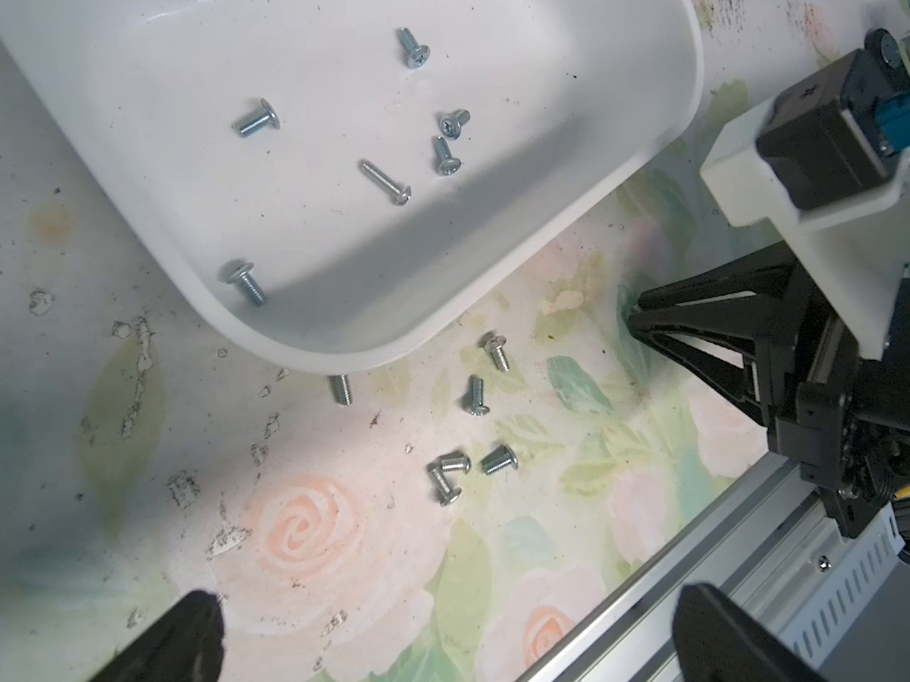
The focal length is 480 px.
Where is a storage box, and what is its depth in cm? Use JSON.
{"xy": [35, 74], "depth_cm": 11.6}
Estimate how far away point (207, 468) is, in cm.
18.1
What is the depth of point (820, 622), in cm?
32.3
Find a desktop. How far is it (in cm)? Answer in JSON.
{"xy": [5, 457], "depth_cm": 15.7}
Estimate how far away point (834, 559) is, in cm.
33.4
